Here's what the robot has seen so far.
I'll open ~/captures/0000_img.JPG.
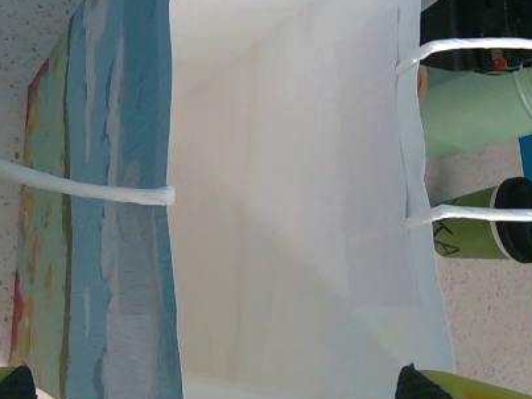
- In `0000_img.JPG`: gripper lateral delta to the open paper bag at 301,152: 44 millimetres right
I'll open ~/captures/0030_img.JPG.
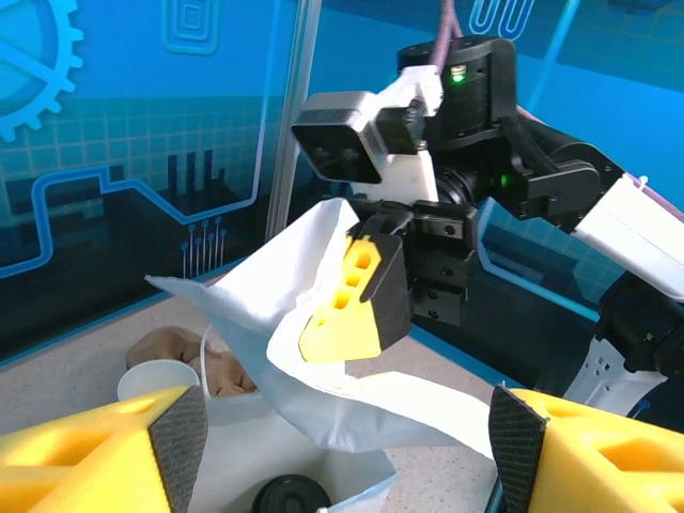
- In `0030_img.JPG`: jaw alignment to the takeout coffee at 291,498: 60 millimetres left, then 365 millimetres down
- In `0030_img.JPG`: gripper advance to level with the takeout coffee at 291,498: 211 millimetres
